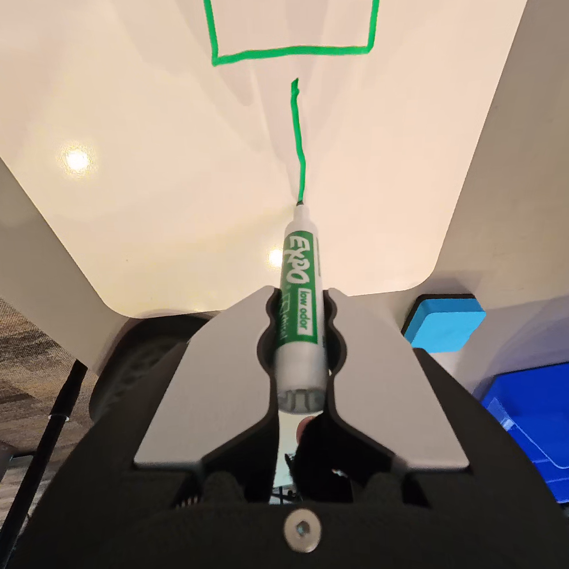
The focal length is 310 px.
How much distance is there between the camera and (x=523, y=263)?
0.224 metres

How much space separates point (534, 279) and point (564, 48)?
0.158 m

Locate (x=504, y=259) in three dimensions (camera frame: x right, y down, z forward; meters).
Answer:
(0.161, -0.018, 0.221)

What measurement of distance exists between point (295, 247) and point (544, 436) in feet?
1.043

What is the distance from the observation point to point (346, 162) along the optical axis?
0.168 metres

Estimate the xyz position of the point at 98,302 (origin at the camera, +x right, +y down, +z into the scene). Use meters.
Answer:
(-0.124, 0.014, 0.219)

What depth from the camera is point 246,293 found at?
22.2 cm

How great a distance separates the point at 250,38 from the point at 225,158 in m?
0.048

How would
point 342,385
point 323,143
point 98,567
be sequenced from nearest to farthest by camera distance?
point 98,567 < point 342,385 < point 323,143

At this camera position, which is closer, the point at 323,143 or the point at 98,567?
the point at 98,567

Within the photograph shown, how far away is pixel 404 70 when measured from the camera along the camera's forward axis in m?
0.143

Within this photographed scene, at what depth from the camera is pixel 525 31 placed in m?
0.137

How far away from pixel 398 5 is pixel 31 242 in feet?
0.690

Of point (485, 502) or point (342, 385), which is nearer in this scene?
point (485, 502)

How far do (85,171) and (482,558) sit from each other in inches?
7.76

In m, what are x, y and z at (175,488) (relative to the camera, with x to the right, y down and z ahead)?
(-0.020, 0.038, 0.057)

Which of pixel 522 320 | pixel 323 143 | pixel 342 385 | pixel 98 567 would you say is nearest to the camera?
pixel 98 567

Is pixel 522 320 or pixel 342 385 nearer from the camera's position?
pixel 342 385

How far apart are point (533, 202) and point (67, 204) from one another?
0.875ft

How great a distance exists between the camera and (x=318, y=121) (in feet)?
0.506

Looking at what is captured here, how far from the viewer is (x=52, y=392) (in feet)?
5.236

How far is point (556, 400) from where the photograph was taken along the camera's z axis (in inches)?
11.64

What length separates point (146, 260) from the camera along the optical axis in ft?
0.651
